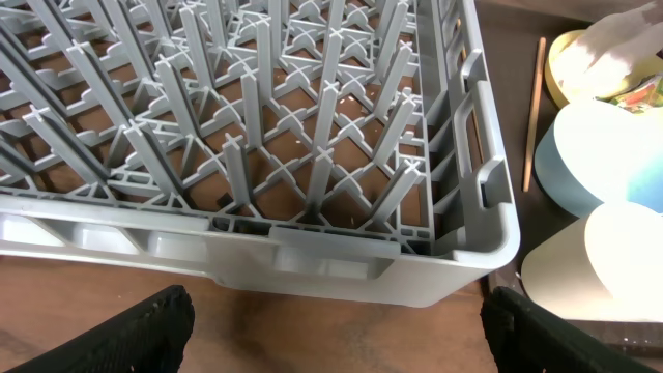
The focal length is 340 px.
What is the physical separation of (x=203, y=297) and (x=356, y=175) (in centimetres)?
14.9

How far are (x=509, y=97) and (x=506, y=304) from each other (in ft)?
1.139

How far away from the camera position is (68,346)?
6.4 centimetres

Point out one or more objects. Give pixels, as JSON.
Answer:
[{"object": "grey dish rack", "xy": [311, 155]}]

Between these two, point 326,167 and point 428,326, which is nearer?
point 326,167

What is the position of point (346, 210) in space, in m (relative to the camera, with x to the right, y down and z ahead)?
(0.010, 0.019, 0.272)

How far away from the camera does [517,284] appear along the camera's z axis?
271 millimetres

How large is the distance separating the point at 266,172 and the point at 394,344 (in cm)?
16.2

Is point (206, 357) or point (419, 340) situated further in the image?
point (419, 340)

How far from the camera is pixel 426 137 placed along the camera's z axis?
0.308 m

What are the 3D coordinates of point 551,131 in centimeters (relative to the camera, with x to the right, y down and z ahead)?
(19.6, -5.1, 30.2)

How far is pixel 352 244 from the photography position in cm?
16.7

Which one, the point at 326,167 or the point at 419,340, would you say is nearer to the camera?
the point at 326,167

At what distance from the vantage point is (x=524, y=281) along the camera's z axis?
26.9 cm

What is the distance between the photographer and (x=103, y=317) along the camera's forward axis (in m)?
0.219

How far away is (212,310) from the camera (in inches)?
9.14

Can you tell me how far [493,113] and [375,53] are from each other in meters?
0.174

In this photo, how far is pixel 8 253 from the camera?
220mm
